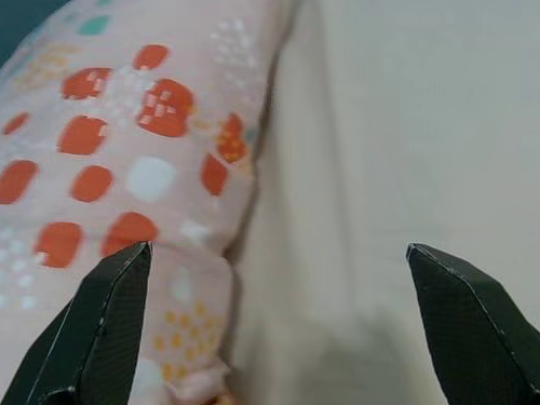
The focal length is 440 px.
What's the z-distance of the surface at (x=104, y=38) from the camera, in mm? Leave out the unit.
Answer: 329
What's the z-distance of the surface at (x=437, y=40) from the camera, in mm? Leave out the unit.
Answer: 368
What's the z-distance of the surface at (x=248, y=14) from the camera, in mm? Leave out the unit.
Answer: 391
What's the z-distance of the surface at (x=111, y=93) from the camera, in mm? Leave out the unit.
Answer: 280
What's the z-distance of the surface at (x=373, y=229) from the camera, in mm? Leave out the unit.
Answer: 289
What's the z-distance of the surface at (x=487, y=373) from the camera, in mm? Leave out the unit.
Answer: 81
